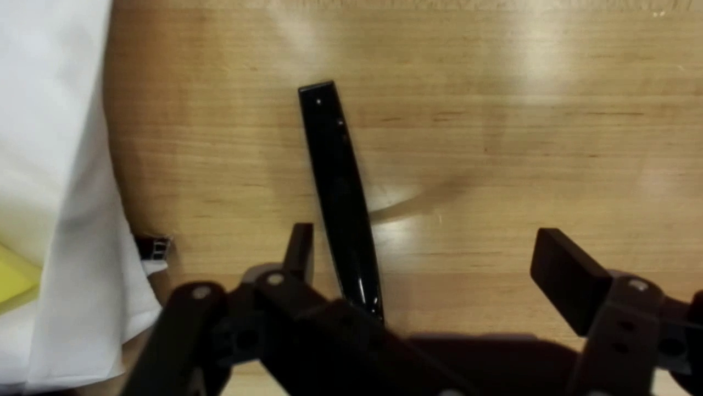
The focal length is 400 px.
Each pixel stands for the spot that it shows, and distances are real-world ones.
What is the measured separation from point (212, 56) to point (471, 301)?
186 mm

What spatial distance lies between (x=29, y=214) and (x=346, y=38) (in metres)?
0.162

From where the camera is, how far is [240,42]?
0.168m

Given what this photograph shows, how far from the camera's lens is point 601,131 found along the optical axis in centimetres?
18.7

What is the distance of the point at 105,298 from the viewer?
7.39 inches

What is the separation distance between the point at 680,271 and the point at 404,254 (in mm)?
156

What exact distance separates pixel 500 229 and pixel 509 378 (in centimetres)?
13.8

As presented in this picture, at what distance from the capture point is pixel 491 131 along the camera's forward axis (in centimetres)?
18.6

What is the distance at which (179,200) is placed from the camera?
200 mm

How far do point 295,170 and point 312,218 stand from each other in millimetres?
28

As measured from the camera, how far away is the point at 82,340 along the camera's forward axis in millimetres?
192

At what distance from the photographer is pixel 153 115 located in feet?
0.595

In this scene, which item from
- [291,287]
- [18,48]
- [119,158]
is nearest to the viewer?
[291,287]

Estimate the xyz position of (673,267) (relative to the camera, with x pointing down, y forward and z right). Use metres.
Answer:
(0.038, 0.224, 0.178)

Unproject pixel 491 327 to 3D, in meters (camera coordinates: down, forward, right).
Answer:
(0.078, 0.242, 0.084)

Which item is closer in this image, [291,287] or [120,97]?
[291,287]

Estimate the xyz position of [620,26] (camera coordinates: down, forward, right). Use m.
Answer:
(-0.071, 0.167, 0.111)

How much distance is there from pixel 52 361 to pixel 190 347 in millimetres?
163

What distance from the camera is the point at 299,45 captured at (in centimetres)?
16.9

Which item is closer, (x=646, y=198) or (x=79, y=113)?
(x=79, y=113)

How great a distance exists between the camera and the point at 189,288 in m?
0.104

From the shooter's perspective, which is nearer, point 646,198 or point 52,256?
point 52,256

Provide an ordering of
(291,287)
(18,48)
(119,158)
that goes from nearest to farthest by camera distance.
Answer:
(291,287)
(18,48)
(119,158)
